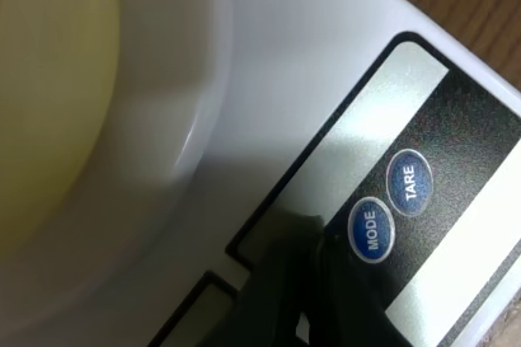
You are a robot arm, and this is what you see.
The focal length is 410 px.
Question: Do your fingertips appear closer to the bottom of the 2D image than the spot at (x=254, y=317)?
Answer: no

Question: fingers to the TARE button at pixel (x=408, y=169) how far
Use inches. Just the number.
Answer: 1.3

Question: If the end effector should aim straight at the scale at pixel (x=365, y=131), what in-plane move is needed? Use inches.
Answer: right by 0.6 and up by 1.1

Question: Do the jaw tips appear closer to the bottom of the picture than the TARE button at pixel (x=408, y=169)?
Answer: yes

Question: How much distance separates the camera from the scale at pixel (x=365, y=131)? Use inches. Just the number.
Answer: 3.8

